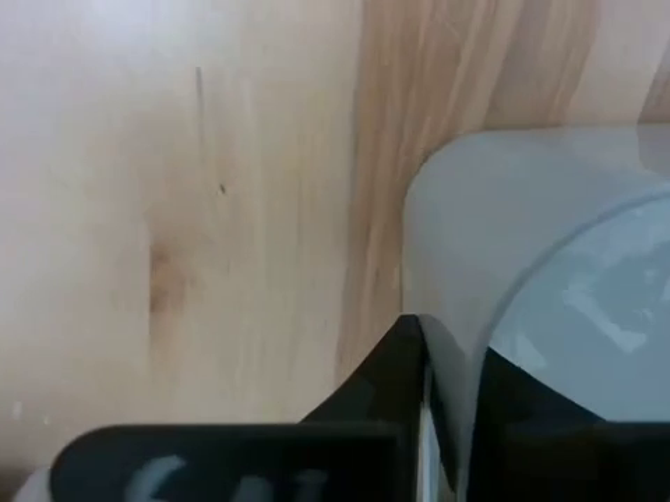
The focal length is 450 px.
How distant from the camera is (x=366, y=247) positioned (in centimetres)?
13.7

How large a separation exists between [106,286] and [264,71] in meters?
0.074

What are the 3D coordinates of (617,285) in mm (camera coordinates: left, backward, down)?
(-99, -149, 12)

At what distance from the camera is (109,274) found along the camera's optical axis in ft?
0.434

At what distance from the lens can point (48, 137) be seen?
0.384 feet

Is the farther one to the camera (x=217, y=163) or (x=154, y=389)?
(x=154, y=389)

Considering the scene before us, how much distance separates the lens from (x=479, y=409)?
64 mm

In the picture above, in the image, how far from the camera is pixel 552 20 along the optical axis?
11.6cm

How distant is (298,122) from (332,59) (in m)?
0.018

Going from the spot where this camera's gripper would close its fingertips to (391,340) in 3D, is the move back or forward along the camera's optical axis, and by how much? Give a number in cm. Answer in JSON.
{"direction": "back", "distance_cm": 2.0}

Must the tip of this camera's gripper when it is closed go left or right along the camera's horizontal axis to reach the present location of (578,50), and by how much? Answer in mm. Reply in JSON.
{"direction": "right", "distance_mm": 47}

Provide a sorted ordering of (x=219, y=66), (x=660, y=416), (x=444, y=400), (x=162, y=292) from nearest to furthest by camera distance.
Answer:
(x=444, y=400)
(x=219, y=66)
(x=162, y=292)
(x=660, y=416)

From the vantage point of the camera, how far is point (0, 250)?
127mm

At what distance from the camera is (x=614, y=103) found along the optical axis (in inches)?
4.97

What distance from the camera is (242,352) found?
14.7 cm

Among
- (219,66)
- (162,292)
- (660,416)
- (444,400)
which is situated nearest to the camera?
(444,400)

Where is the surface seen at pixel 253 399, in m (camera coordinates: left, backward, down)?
(0.027, -0.154, 0.050)

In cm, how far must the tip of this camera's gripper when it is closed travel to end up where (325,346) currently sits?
4.9

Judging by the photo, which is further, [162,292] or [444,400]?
[162,292]

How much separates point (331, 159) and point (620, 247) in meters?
0.102

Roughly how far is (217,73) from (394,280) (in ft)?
0.251

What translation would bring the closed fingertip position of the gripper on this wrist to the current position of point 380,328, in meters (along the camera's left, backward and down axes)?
(0.006, -0.041, 0.005)

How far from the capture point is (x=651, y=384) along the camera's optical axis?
0.161 metres

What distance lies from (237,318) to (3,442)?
85mm

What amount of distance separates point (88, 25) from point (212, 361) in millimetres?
96

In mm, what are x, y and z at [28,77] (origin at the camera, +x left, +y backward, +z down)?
(70, -111, -40)

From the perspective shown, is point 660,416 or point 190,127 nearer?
point 190,127
